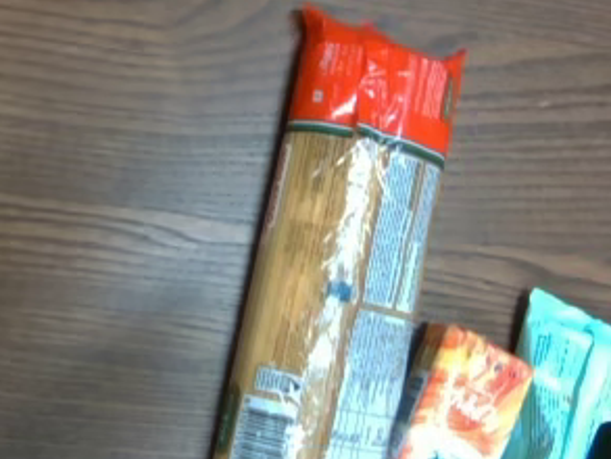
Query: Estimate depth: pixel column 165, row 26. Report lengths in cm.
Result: 35.1 centimeters
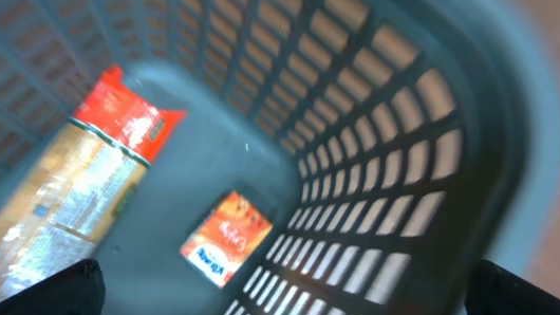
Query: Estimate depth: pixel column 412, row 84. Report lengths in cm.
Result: 19.5 centimeters
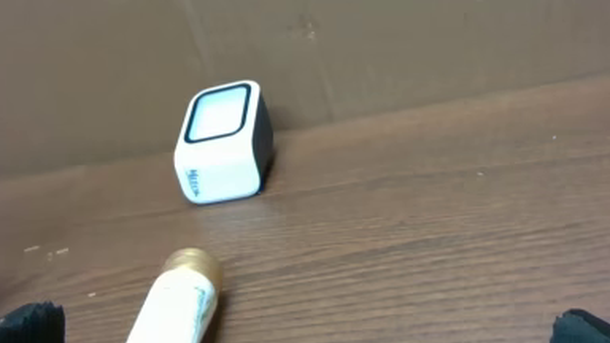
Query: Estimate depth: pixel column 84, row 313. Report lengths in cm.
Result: 45.2 centimeters
